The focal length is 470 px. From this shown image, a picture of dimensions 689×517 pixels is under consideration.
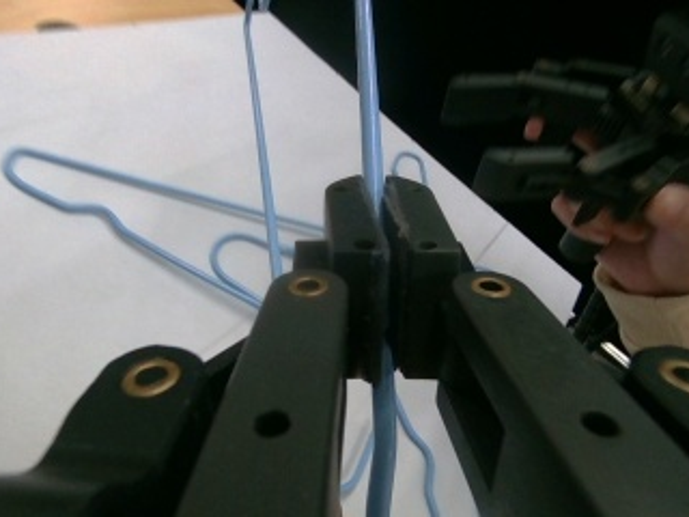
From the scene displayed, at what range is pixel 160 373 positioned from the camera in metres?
0.07

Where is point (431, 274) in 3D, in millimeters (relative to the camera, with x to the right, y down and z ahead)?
(16, 3, 86)

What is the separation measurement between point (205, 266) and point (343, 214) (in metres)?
0.23

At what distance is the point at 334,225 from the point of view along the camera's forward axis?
9.7cm

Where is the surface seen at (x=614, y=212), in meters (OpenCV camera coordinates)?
(0.129, -0.022, 0.222)

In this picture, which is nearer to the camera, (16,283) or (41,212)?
(16,283)

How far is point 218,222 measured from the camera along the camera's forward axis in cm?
34.2

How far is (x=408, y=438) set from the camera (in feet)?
1.00

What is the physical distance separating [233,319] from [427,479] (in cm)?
15.8

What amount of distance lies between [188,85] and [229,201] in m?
0.14

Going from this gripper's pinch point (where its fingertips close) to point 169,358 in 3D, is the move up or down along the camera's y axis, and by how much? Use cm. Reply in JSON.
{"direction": "down", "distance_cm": 1.9}

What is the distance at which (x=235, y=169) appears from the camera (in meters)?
0.39

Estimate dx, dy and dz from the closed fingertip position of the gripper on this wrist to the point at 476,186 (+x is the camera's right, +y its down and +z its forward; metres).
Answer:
(0.057, -0.029, 0.108)

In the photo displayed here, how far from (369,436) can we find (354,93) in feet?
1.34

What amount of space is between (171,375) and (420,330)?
0.05 meters

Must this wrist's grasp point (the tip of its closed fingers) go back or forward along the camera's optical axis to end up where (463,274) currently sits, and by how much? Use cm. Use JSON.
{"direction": "back", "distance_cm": 2.3}

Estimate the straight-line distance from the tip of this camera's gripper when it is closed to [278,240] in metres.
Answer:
0.26

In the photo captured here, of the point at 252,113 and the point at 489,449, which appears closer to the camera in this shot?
the point at 489,449

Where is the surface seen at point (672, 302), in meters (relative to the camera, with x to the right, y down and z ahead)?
(0.193, 0.026, 0.274)

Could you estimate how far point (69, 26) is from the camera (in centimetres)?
43.0

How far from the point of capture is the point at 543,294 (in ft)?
1.55

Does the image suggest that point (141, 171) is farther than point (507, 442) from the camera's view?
Yes

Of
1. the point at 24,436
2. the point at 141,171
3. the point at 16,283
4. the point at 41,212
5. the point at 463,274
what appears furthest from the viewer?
the point at 141,171

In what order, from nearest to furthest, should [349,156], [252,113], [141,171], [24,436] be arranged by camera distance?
[24,436], [141,171], [252,113], [349,156]

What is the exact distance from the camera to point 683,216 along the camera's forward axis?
22.5 cm

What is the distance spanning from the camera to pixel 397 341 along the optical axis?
9.3 centimetres

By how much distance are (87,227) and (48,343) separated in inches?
3.23
